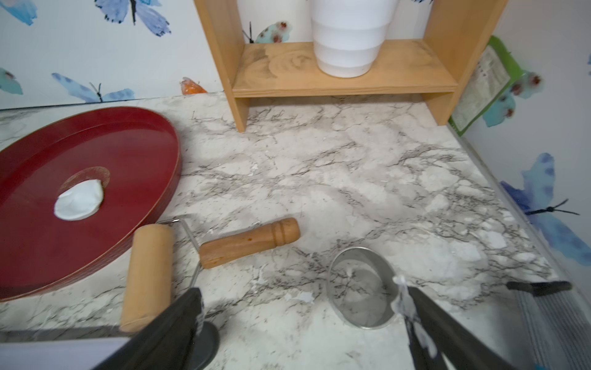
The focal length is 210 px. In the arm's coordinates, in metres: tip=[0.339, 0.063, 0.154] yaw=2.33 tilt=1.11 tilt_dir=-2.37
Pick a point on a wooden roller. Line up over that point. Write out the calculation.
Wooden roller: at (148, 290)
Where the gripper would land: (300, 329)
Offset right in the image ≈ -0.148 m
Offset up in the image ≈ 0.025 m
Image right, in the arm's axes = (cos(yaw), sin(yaw)) = (cos(2.33), sin(2.33)) = (-0.688, 0.725)
Image up, in the arm's axes = (-sin(yaw), cos(yaw)) = (-0.725, -0.688)
Move = offset right * image right + offset up * image up = -0.148 * (-0.688, 0.725) + 0.025 * (-0.725, -0.688) = (0.084, -0.124) m
Goal = tip + move = (0.339, 0.063) + (0.084, -0.124) = (0.423, -0.061) m
Distance to move = sqrt(0.084^2 + (-0.124)^2) = 0.150 m
Lined up before the move (within 0.02 m)? 0.150 >= 0.02, so no
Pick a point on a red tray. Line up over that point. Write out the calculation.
Red tray: at (118, 145)
Where the gripper would land: (300, 329)
Offset right in the image ≈ -0.319 m
Offset up in the image ≈ 0.245 m
Image right, in the arm's axes = (cos(yaw), sin(yaw)) = (cos(2.33), sin(2.33)) = (-0.688, 0.725)
Image up, in the arm's axes = (-sin(yaw), cos(yaw)) = (-0.725, -0.688)
Move = offset right * image right + offset up * image up = -0.319 * (-0.688, 0.725) + 0.245 * (-0.725, -0.688) = (0.042, -0.400) m
Goal = tip + move = (0.339, 0.063) + (0.042, -0.400) = (0.381, -0.337) m
Distance to move = sqrt(0.042^2 + (-0.400)^2) = 0.402 m
Lined up before the move (within 0.02 m)? 0.402 >= 0.02, so no
